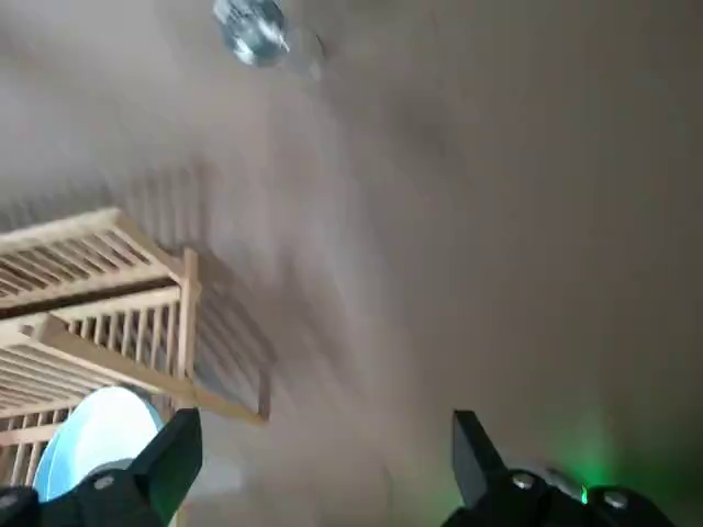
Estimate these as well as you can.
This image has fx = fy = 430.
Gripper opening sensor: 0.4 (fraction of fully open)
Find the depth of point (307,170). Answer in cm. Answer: 53.5
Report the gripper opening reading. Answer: 0.4 of fully open
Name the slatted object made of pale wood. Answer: It is a wooden dish rack.
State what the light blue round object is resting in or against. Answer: The light blue round object is in the wooden rack.
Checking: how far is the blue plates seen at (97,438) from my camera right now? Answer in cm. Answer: 49.0
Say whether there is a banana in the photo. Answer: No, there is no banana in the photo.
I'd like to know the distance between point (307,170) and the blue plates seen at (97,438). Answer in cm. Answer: 40.3
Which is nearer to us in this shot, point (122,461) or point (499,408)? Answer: point (122,461)
